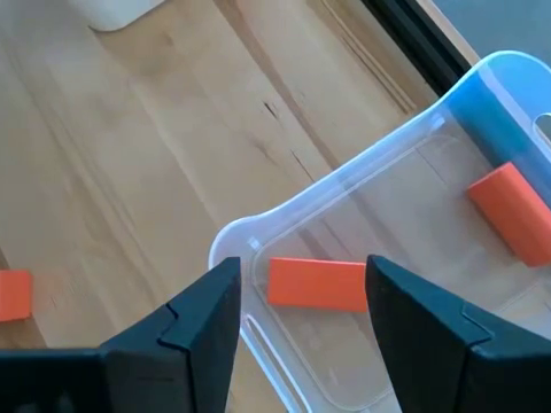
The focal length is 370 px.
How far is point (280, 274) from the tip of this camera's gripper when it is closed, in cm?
12.8

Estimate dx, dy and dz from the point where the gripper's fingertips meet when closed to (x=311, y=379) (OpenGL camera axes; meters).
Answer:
(0.014, -0.092, -0.130)

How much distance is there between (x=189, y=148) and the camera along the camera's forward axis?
27.2 centimetres

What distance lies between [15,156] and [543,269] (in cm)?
38.2

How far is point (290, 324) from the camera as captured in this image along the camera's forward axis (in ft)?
0.81

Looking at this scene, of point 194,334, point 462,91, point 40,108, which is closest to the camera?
point 194,334

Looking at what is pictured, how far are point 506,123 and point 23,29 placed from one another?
1.197 ft

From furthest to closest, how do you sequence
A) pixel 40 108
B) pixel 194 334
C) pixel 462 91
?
1. pixel 40 108
2. pixel 462 91
3. pixel 194 334

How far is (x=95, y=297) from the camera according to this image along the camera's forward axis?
250mm

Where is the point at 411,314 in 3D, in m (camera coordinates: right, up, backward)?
(0.028, -0.023, -0.078)

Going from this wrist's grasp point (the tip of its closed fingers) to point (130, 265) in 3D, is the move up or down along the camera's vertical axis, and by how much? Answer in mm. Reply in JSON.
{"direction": "down", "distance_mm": 22}

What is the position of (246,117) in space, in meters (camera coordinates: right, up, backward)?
(-0.022, 0.066, -0.277)

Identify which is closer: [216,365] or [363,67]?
[216,365]

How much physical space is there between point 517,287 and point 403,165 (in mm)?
110

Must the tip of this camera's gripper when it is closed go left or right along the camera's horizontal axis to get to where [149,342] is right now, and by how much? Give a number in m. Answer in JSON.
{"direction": "left", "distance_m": 0.029}

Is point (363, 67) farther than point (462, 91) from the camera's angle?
Yes

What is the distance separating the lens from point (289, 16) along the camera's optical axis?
296 millimetres

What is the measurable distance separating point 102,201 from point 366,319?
0.20m

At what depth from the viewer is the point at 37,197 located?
0.27m

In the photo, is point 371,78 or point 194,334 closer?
point 194,334

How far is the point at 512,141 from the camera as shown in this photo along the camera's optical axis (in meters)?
0.24

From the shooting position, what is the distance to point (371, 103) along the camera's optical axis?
0.916ft

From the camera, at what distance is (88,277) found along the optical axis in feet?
0.83

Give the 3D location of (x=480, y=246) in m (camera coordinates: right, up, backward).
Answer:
(0.140, -0.027, -0.255)

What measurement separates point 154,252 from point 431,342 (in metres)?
0.22

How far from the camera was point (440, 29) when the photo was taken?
276mm
